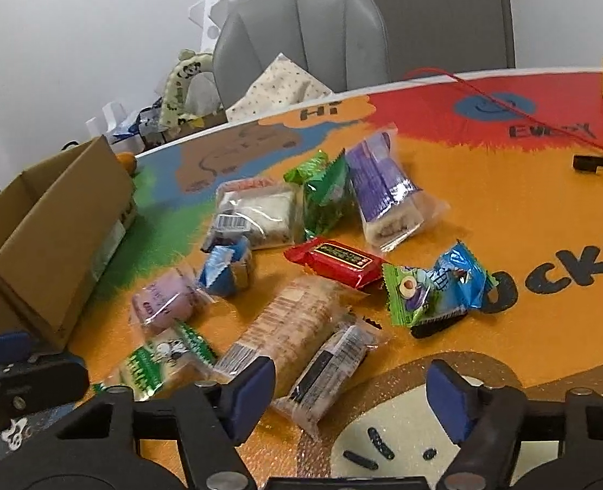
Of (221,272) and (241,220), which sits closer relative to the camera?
(221,272)

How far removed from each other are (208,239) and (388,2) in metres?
1.777

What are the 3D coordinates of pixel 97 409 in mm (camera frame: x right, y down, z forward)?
(-48, 37, 80)

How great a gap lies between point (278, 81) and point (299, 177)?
74.4 centimetres

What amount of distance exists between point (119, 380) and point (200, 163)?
33.3 centimetres

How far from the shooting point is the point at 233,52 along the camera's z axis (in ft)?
3.281

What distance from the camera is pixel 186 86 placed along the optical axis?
1.600m

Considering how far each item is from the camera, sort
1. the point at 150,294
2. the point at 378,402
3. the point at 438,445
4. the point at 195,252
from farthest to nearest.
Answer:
1. the point at 195,252
2. the point at 150,294
3. the point at 378,402
4. the point at 438,445

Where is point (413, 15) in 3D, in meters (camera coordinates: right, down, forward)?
(0.492, -1.085, 1.634)

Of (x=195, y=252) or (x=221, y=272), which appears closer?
(x=221, y=272)

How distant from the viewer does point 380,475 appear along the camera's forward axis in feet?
0.520

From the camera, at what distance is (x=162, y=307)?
0.848 ft

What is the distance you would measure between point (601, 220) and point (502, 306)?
0.114 metres

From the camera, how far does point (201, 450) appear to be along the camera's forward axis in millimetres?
66

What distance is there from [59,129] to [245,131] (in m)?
2.243

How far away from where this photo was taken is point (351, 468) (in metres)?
0.165

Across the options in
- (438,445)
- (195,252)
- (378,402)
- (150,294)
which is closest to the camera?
(438,445)

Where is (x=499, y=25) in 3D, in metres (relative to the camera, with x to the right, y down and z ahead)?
(0.912, -1.079, 1.580)

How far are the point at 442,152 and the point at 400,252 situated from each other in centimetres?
13.9

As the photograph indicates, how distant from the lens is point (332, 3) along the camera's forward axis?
3.002 feet

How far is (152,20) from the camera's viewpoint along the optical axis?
1732mm

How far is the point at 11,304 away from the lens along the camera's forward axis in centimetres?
24.7

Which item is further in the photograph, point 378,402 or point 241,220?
point 241,220
